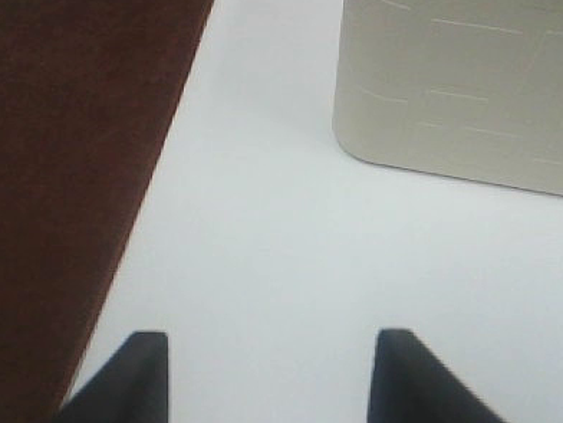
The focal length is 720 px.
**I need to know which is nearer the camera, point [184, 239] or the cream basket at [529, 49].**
the cream basket at [529, 49]

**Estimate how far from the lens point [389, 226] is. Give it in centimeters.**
44.7 cm

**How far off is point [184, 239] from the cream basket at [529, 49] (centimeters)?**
21.8 cm

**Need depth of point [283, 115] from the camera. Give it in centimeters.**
49.9 cm

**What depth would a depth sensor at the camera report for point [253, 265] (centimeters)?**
42.3 cm

